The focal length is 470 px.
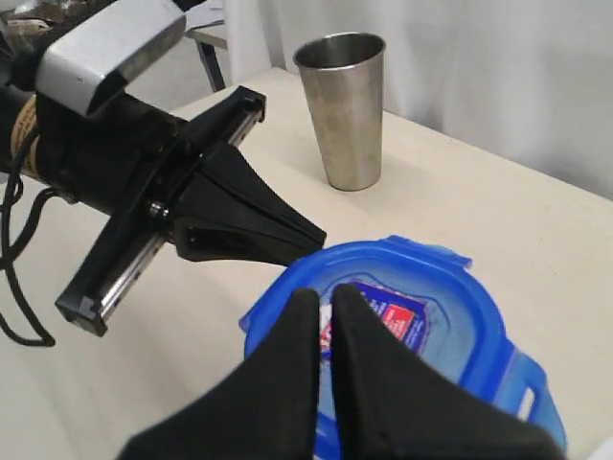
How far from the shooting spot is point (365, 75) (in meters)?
0.452

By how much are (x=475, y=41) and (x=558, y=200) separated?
0.188m

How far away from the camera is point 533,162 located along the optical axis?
52.5cm

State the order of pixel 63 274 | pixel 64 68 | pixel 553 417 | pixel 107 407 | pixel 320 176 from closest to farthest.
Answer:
pixel 553 417 < pixel 64 68 < pixel 107 407 < pixel 63 274 < pixel 320 176

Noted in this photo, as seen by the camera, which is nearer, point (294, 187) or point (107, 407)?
point (107, 407)

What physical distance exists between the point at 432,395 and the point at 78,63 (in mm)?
179

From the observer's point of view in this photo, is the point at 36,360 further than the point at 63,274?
No

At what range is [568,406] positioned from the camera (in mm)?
303

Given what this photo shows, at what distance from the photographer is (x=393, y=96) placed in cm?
66.0

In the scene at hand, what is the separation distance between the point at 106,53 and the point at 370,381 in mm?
173

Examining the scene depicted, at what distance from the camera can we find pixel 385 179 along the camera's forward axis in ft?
1.800

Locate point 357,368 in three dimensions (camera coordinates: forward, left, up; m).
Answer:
(0.077, -0.008, -0.026)

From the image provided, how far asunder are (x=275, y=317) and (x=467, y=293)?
6.6cm

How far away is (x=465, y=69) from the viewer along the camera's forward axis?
0.536 m

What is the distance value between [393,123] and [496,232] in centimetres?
26.0

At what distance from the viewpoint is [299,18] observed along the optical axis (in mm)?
743

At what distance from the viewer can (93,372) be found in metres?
0.393

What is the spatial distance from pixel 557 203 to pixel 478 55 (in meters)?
0.178

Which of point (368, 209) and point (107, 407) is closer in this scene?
point (107, 407)

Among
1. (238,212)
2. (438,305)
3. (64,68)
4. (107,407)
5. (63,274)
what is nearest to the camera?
(438,305)

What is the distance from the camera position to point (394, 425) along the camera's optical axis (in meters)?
0.057

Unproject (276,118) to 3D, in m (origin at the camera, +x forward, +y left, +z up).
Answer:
(0.735, 0.045, 0.144)

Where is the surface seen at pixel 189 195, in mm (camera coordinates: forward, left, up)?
(215, 53, 7)
